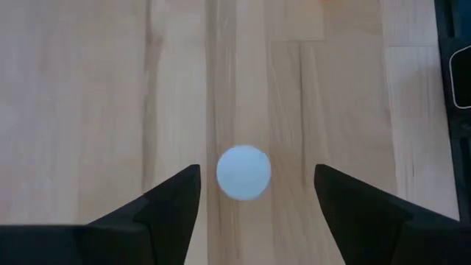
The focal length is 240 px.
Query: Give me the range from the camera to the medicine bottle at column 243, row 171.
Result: Around 0.11 m.
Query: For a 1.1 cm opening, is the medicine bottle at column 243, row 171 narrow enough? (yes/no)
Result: No.
